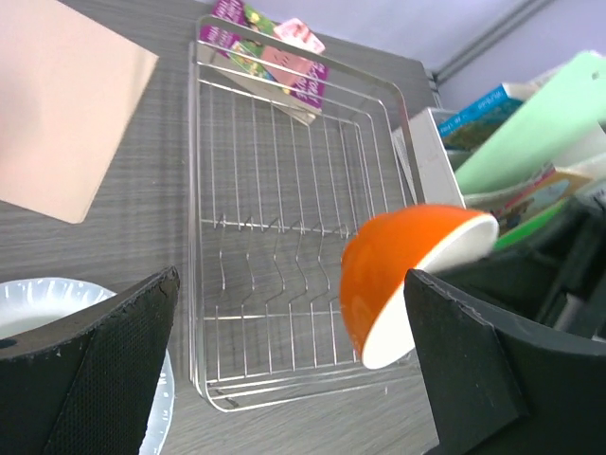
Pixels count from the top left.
- Compared with the spot now at the image centre, does the beige board at (74,78) slip out of the picture later or earlier when the camera turns left?
= later
- Which way, right or left, should you tell someone standing behind the camera and facing the same way to turn so the beige board at (74,78) is straight ahead?
= left
- After exchanging the two side halves of this picture, would the right half contain the part of the white plate at (34,302)?
= yes
